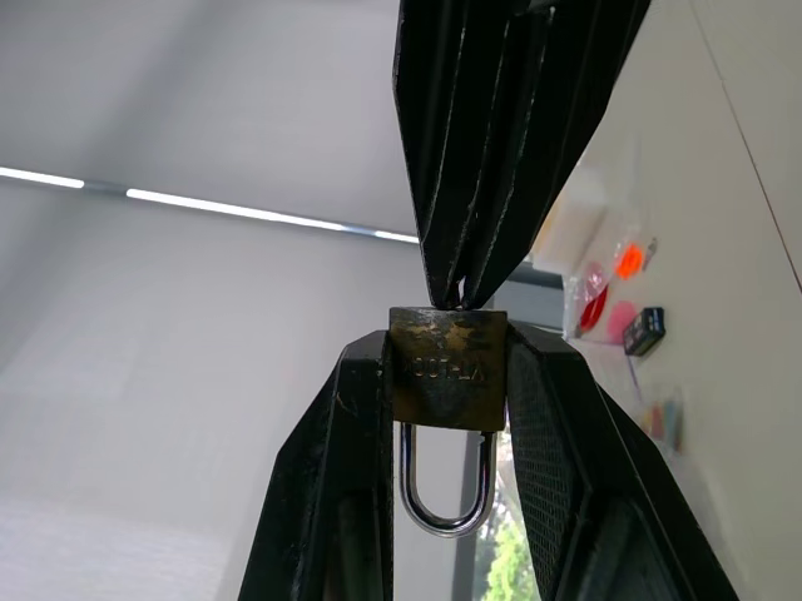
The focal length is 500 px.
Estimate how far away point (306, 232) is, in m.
0.99
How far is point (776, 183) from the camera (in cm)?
31.2
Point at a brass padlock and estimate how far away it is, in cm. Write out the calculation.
Position in the image: (449, 376)
Edges: (446, 428), (448, 311)
Apparent span = √((448 − 446)² + (428 − 311)²) = 117 px
Physical span ≈ 2.4 cm
Depth = focal length × physical span / apparent span = 500 × 2.4 / 117 = 10.3 cm
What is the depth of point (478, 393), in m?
0.10
